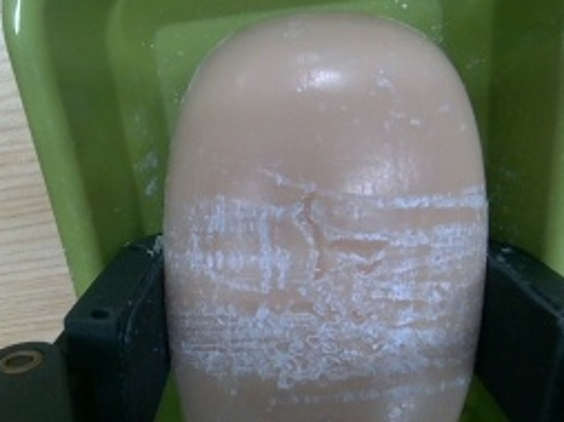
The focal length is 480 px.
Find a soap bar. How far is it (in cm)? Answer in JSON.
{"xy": [325, 203], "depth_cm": 6.9}
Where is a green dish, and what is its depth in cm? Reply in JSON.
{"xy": [107, 49], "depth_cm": 10.2}
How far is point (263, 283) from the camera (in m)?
0.074
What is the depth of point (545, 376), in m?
0.068
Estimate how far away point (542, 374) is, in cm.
6.8
